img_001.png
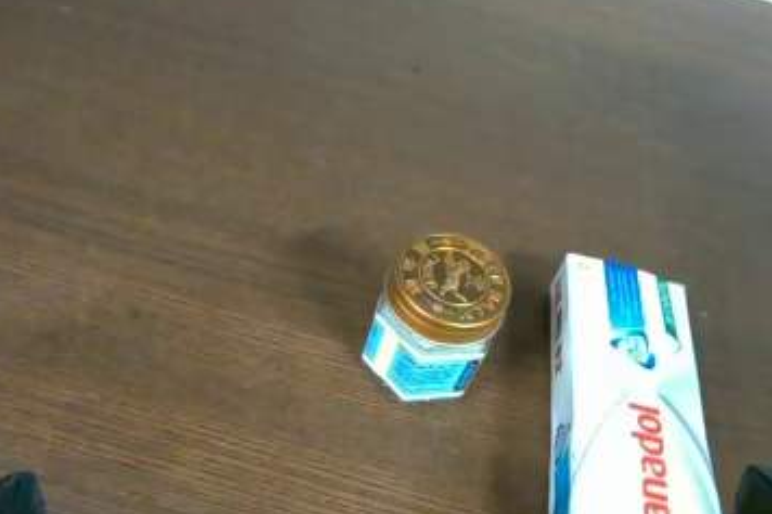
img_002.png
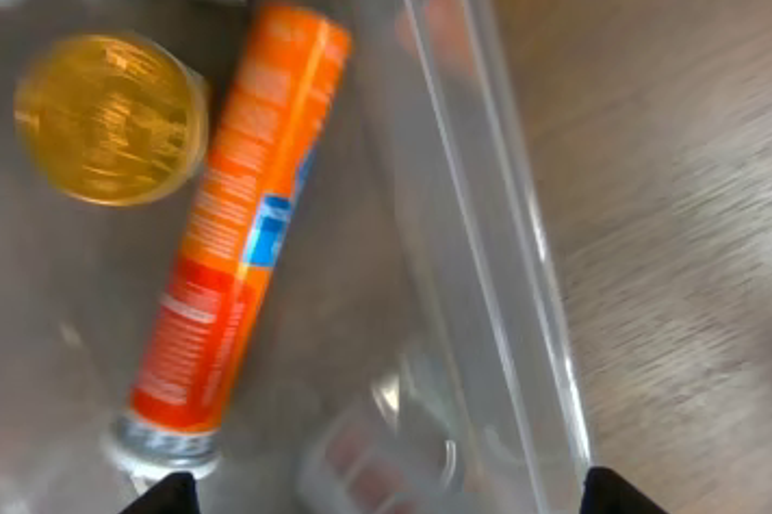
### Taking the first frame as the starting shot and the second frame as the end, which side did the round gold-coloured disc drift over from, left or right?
Right

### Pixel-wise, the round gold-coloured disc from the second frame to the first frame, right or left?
Right

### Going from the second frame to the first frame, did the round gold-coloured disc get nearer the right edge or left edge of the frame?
Right edge

